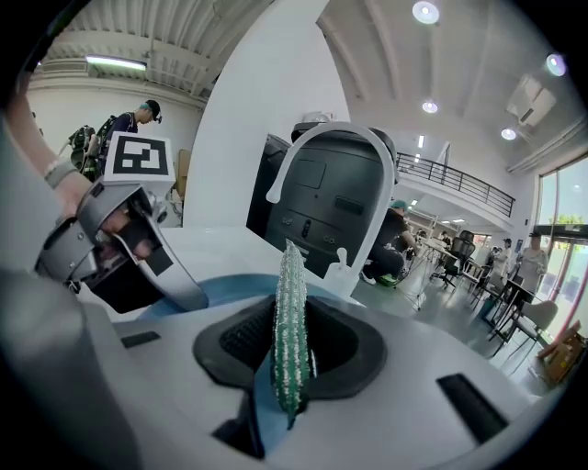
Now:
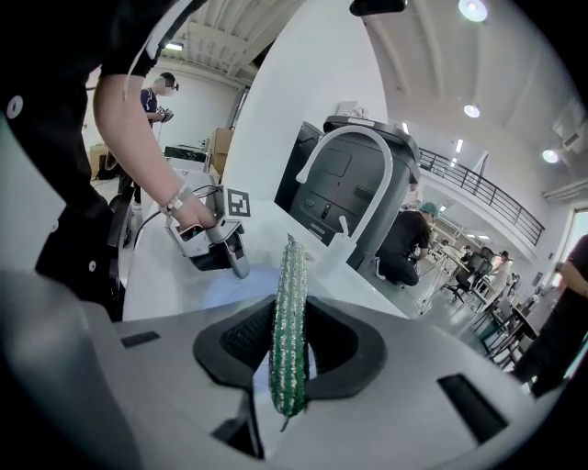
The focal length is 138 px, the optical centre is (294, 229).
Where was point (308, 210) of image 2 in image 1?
[286, 230]
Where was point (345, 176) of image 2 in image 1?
[322, 187]
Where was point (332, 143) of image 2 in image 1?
[302, 153]
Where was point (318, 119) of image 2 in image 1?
[284, 133]
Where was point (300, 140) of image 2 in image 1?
[268, 155]
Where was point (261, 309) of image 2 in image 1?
on the gripper
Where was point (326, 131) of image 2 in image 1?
[295, 140]
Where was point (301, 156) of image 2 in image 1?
[272, 172]
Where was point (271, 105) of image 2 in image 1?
[231, 116]
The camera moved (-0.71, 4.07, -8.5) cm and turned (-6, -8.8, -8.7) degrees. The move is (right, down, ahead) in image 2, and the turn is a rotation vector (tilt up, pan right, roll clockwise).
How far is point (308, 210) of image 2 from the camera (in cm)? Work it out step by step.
Match in image 1: (286, 230)
Lens distortion: small
Without the rotation = (286, 230) rotated by (6, 8.8, 8.7) degrees = (308, 216)
Shift in y = 216 - 210 = 6 px, too small to triangulate
Estimated depth ≈ 78.5 cm
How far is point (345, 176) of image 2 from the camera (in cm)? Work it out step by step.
Match in image 1: (322, 187)
Lens distortion: small
Without the rotation = (322, 187) rotated by (6, 8.8, 8.7) degrees = (354, 175)
Shift in x = 354 - 345 = 9 px, too small to triangulate
Estimated depth ≈ 62.4 cm
